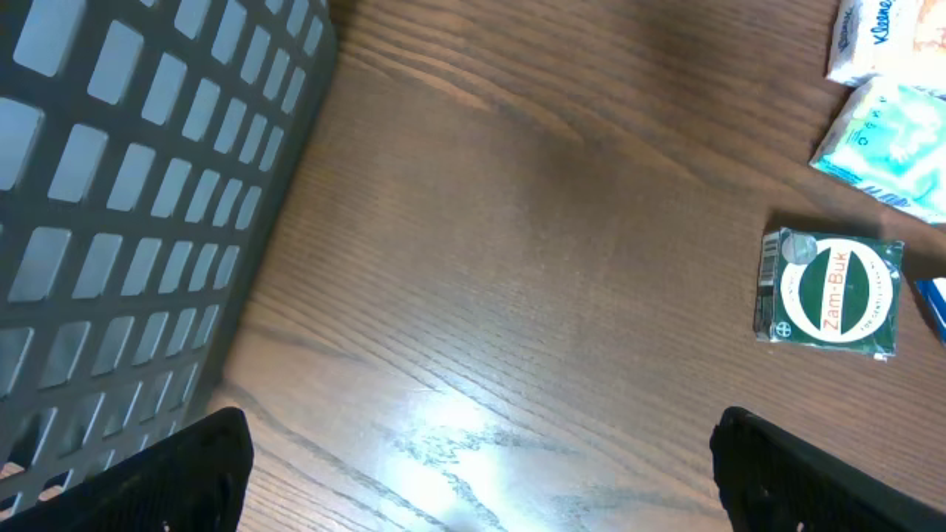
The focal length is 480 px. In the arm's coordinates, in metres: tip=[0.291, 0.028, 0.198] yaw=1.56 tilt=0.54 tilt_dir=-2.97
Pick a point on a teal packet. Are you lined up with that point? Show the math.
Teal packet: at (881, 149)
Where the gripper would land: (509, 347)
Offset right in the image ≈ 0.199 m
Offset up in the image ≈ 0.110 m
Image right, in the arm's axes = (cos(yaw), sin(yaw)) = (cos(1.56), sin(1.56)) = (0.011, 1.000)
Image up, in the arm's axes = (-sin(yaw), cos(yaw)) = (-1.000, 0.011)
Move = offset right · image right + offset up · image up = 0.199 · (0.011, 1.000) + 0.110 · (-1.000, 0.011) = (-0.108, 0.200) m
New position = tip + move = (0.291, 0.028) + (-0.108, 0.200) = (0.183, 0.228) m
Distance to move = √((-0.108)² + 0.200²) = 0.227 m
Lined up (within 0.02 m)? 0.227 ≥ 0.02, so no
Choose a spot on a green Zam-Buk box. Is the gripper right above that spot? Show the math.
Green Zam-Buk box: at (829, 274)
Where the gripper would land: (509, 347)
Offset right in the image ≈ 0.174 m
Offset up in the image ≈ 0.045 m
Image right, in the arm's axes = (cos(yaw), sin(yaw)) = (cos(1.56), sin(1.56)) = (0.011, 1.000)
Image up, in the arm's axes = (-sin(yaw), cos(yaw)) = (-1.000, 0.011)
Move = offset right · image right + offset up · image up = 0.174 · (0.011, 1.000) + 0.045 · (-1.000, 0.011) = (-0.043, 0.174) m
New position = tip + move = (0.291, 0.028) + (-0.043, 0.174) = (0.248, 0.202) m
Distance to move = √((-0.043)² + 0.174²) = 0.179 m
Lined up (within 0.02 m)? 0.179 ≥ 0.02, so no
